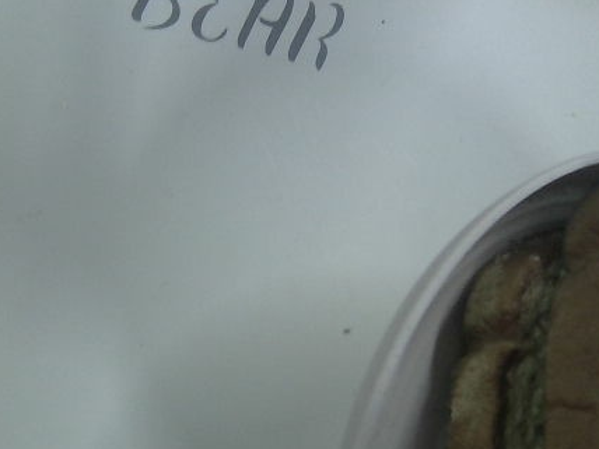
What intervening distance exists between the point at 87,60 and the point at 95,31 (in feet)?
0.039

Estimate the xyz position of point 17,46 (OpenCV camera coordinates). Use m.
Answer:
(-0.099, -0.062, 0.224)

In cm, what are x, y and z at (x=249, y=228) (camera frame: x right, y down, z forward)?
(-1.9, 0.2, 24.7)

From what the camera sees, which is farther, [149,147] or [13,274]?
[149,147]

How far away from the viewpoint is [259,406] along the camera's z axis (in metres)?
0.240

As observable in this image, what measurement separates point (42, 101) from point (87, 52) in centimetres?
2.5

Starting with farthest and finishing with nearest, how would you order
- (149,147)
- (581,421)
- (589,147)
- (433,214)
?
(589,147), (433,214), (149,147), (581,421)

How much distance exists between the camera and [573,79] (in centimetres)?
31.6

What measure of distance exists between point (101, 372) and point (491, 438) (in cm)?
12.9

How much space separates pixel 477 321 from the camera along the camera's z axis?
7.19 inches

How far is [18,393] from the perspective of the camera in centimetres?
21.1

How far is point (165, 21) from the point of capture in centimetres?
24.5

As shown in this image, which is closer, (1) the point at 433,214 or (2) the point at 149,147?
(2) the point at 149,147

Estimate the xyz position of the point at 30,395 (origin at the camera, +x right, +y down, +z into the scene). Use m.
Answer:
(-0.088, 0.056, 0.212)

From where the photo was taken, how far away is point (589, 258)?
16.4cm

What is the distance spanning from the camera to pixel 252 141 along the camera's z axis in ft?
0.826

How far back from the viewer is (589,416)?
143 mm

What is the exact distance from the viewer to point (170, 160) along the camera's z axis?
0.785 feet

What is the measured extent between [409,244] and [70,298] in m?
0.135

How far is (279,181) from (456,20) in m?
0.117

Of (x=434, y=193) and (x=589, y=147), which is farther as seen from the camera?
(x=589, y=147)

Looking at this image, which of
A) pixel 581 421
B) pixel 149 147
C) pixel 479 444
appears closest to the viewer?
pixel 581 421

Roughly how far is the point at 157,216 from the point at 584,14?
235mm
